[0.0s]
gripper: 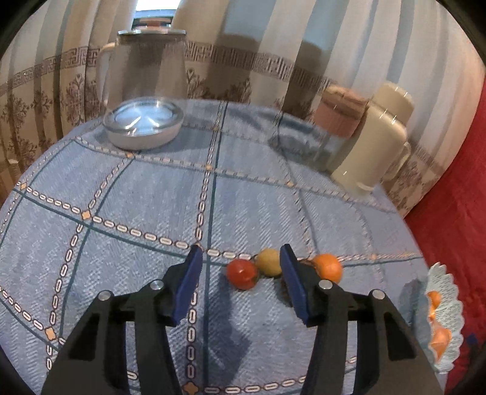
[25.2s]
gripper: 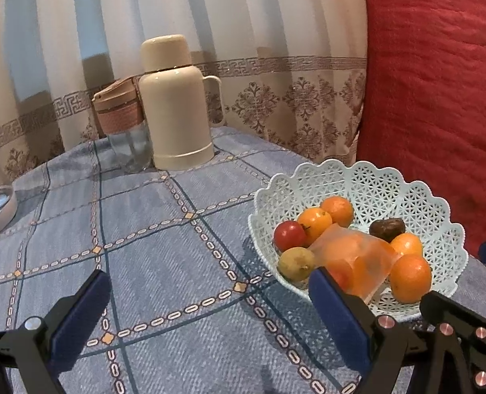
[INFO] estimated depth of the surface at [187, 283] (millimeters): 216
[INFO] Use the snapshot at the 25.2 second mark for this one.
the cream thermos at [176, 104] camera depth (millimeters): 387
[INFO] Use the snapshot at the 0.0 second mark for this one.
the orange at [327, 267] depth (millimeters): 157
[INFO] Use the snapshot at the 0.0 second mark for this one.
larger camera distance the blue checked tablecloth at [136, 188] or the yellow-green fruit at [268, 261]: blue checked tablecloth
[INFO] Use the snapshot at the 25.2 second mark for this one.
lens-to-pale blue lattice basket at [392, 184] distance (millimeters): 264
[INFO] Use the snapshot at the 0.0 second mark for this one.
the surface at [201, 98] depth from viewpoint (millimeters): 432
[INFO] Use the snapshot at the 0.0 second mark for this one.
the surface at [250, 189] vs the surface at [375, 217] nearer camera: surface at [250, 189]
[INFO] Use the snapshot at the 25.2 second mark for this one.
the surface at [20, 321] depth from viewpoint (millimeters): 153
